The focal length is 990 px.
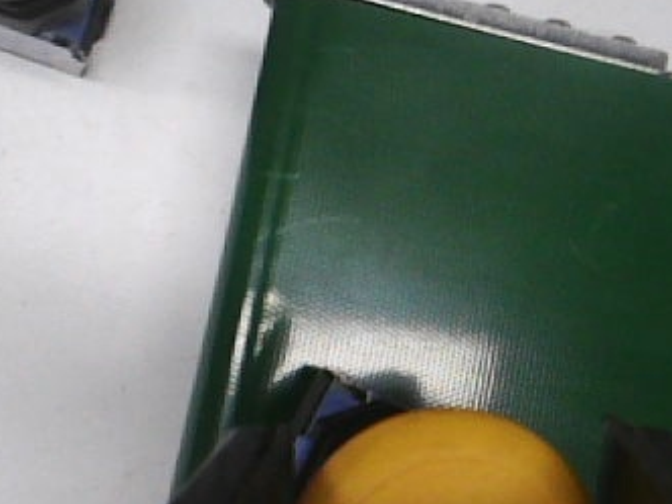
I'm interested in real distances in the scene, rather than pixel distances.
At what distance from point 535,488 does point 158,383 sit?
147 millimetres

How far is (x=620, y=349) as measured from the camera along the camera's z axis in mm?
190

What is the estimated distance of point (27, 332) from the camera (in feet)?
0.804

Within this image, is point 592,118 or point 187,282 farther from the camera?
point 187,282

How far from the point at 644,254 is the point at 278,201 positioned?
0.073 m

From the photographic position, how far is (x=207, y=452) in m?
0.182

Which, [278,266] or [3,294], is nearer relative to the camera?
[278,266]

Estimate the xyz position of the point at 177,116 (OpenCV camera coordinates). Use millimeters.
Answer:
(-39, -34, 254)

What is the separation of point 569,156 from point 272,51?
0.061 metres

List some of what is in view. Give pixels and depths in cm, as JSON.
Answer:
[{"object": "green belt", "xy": [642, 276], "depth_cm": 19.2}]

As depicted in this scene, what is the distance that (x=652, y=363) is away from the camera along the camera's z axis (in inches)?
7.51

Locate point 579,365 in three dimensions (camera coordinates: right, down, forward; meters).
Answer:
(0.047, 0.022, 0.189)

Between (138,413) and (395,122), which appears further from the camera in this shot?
(138,413)

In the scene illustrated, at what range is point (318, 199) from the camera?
0.609 ft

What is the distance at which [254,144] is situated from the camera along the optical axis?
19.1 cm

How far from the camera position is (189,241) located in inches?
9.90

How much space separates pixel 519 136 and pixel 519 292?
3.1 centimetres

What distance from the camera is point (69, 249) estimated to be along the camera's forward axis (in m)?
0.248
